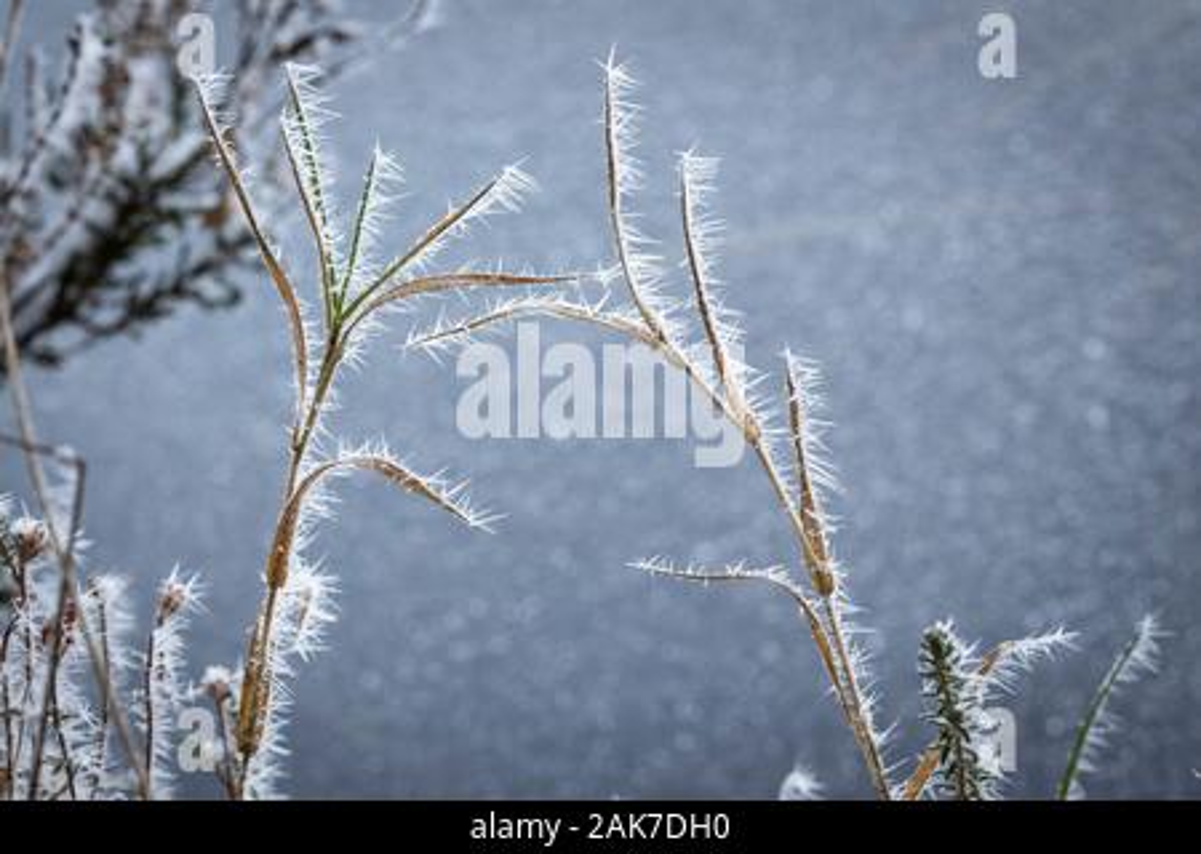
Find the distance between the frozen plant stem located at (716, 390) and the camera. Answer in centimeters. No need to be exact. 56
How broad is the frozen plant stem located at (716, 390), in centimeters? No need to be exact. 9
